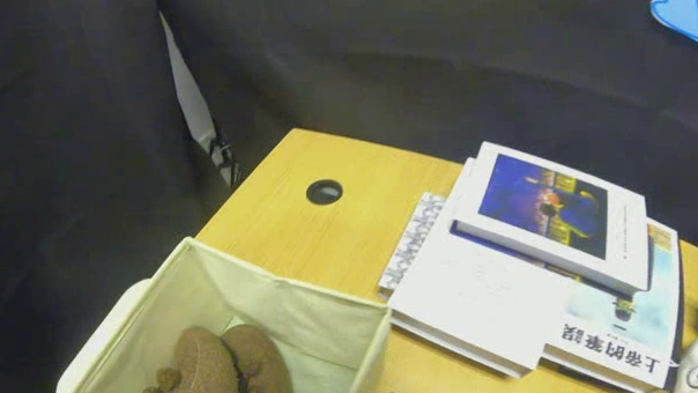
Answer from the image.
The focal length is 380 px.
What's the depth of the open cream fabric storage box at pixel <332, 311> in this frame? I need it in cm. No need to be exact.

28

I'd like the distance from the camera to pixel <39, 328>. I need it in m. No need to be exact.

0.58

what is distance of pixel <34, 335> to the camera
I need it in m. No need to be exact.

0.57

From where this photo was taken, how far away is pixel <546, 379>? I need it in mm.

340

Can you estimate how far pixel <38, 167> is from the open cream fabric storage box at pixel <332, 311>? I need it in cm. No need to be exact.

66

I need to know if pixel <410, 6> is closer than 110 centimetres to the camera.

Yes.

